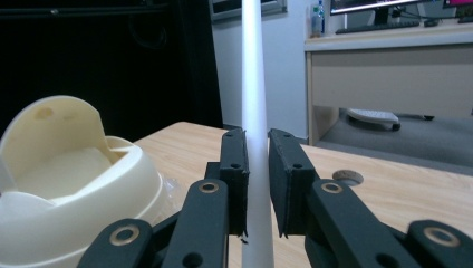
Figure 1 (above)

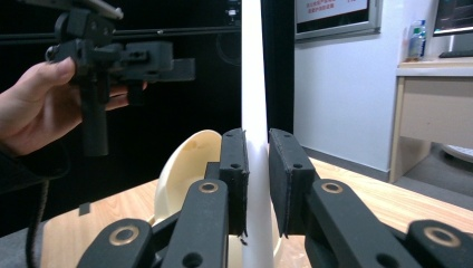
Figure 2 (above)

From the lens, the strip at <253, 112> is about 130 millimetres away.
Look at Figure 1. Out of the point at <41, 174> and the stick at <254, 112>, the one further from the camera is the point at <41, 174>.
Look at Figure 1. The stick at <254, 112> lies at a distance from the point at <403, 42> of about 1384 millimetres.
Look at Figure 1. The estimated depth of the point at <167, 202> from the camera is 240 millimetres.
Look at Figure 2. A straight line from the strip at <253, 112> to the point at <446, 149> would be 2095 millimetres long.
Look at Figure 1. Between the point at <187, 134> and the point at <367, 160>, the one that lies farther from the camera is the point at <187, 134>.
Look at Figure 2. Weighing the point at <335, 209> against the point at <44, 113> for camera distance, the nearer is the point at <335, 209>.
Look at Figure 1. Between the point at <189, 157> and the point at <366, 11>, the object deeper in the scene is the point at <366, 11>.
